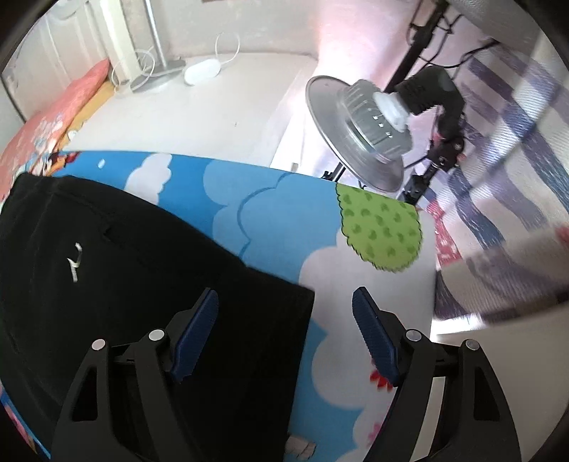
Where along the depth axis is the white power strip at x=203, y=71, counting from the camera?
30.0 centimetres.
Where along the depth axis is the pants at x=125, y=284, counting from the camera?
12.0 centimetres.
Where along the depth axis is the lamp at x=359, y=135, counting from the camera?
21.2 centimetres.
Where along the depth axis is the blanket at x=249, y=199, counting from the camera?
17.7 centimetres.
Where along the depth axis is the spot at x=168, y=232, counting from the camera?
14.5 centimetres.
Where along the depth axis is the spot at x=447, y=302, counting from the camera?
13.0 centimetres.
Compared with the spot at x=163, y=185, is the spot at x=371, y=268 closer to the camera?
Yes.
